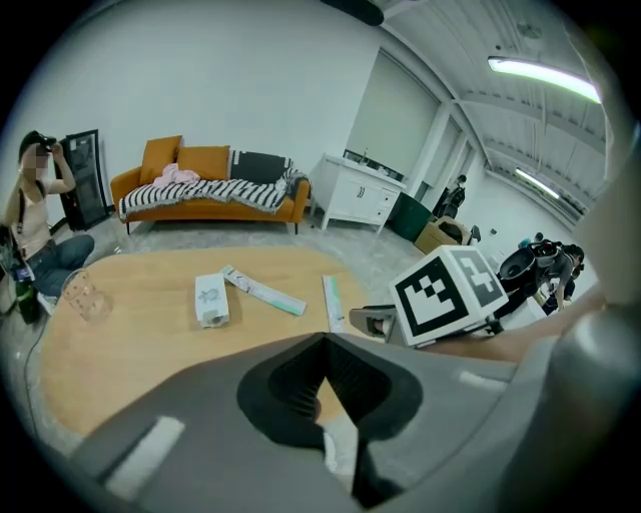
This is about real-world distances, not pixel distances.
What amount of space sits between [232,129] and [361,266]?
6.088ft

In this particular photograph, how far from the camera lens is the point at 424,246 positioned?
216.4 centimetres

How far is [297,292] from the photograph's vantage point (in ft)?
1.288

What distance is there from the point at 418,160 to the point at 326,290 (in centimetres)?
311.3

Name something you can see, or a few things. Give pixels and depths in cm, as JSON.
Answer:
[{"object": "small box", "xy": [209, 301], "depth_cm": 25.7}]

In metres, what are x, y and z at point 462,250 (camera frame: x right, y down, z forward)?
(0.117, -0.006, 0.103)

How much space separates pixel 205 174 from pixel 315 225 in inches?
49.17

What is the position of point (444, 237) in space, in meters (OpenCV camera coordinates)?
(1.760, -0.301, 1.883)

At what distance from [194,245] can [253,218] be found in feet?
1.712

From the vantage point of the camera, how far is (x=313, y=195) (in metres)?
1.893

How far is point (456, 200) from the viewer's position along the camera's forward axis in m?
2.633

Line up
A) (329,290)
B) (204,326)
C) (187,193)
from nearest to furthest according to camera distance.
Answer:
(204,326) → (329,290) → (187,193)

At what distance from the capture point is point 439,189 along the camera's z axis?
2.737 meters

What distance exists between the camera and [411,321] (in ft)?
0.373

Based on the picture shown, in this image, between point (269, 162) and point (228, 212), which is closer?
point (228, 212)

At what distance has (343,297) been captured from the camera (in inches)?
16.79

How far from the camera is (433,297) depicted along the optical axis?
0.334 feet

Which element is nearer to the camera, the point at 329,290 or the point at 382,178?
the point at 329,290
